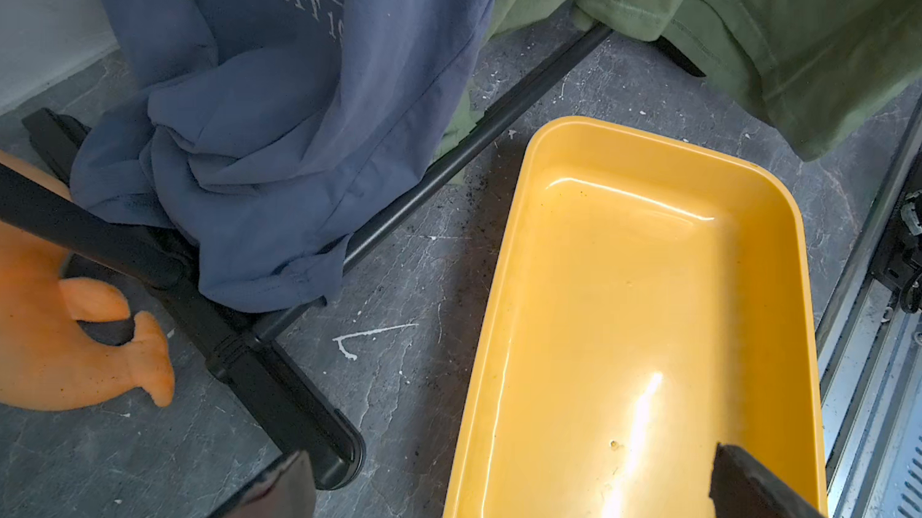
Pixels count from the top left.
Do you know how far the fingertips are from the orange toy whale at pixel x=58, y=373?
About 0.348 meters
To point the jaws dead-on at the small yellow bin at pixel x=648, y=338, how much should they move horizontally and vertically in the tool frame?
0.124 meters right, then 0.150 meters down
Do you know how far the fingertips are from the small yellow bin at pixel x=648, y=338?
About 0.303 meters
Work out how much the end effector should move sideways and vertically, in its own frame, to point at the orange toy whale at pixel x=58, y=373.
0.298 meters left, then 0.107 meters down
